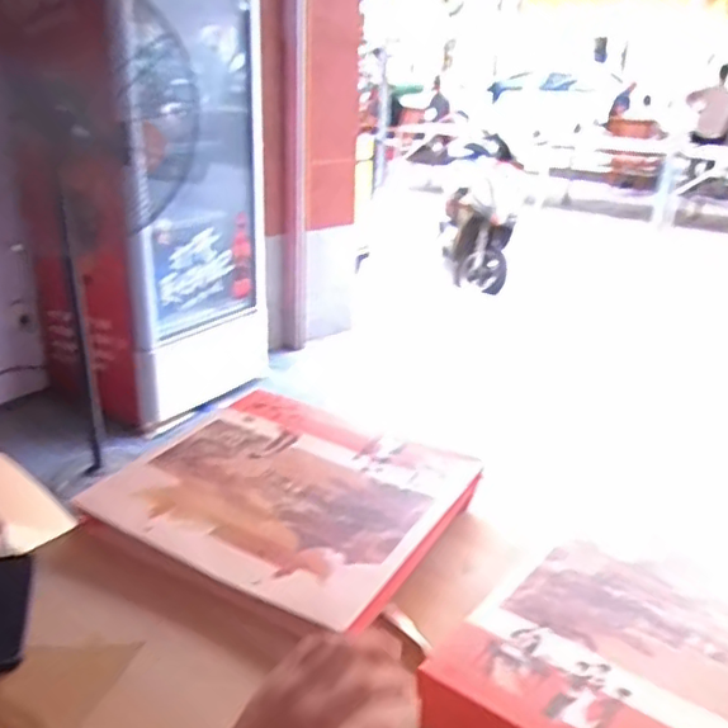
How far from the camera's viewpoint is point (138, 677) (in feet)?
2.169

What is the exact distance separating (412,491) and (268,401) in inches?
12.10

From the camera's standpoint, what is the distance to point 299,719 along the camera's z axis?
0.508m

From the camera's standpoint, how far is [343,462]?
96.4cm

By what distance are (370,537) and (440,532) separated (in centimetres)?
8.9

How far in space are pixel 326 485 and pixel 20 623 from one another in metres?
0.375

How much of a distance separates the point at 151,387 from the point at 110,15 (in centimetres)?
130.0

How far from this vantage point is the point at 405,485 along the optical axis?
3.025ft

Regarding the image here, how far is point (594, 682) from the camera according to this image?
0.593 m

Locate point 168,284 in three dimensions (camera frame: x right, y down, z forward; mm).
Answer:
(-725, -293, 2696)

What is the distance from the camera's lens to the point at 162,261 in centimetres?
262.1

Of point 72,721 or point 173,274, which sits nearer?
point 72,721

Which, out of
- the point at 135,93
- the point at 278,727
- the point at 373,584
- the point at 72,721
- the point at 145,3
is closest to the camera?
the point at 278,727

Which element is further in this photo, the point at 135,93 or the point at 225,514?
the point at 135,93

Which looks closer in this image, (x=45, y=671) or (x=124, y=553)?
(x=45, y=671)

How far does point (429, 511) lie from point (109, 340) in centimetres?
224.2

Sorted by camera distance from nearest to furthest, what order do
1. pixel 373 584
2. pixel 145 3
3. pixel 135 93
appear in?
pixel 373 584 < pixel 135 93 < pixel 145 3

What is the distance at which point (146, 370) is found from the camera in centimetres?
280.6

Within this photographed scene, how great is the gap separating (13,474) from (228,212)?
134.6 cm

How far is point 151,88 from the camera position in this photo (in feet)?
7.134

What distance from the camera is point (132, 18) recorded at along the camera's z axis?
2.559 m

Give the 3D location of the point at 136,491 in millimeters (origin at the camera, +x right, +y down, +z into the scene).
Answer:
(-277, 155, 886)

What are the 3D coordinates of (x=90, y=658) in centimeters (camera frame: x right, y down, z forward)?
(-25.8, 27.9, 68.9)
